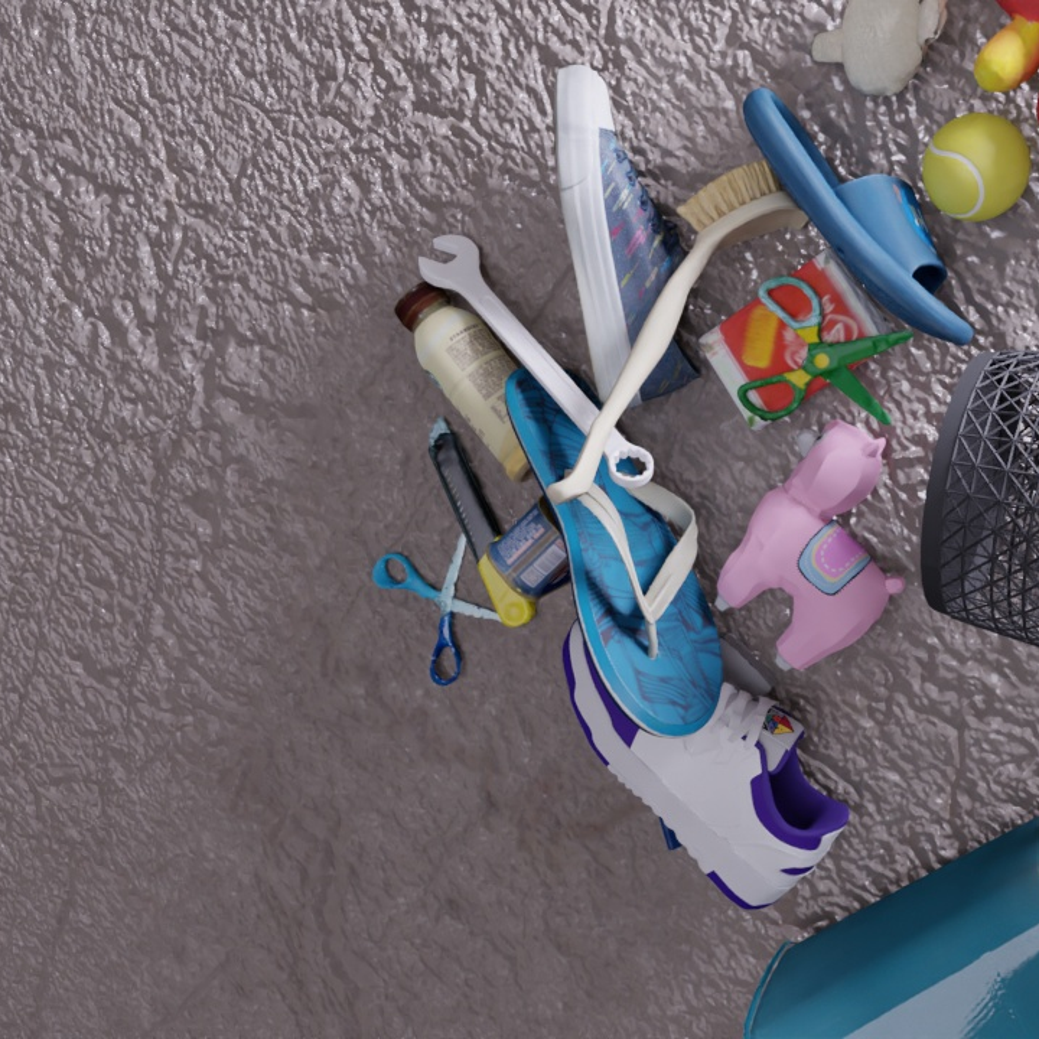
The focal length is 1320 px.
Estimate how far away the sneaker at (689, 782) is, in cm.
92.5
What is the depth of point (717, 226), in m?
0.83
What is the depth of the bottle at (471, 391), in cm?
98.5
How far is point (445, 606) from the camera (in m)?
1.05
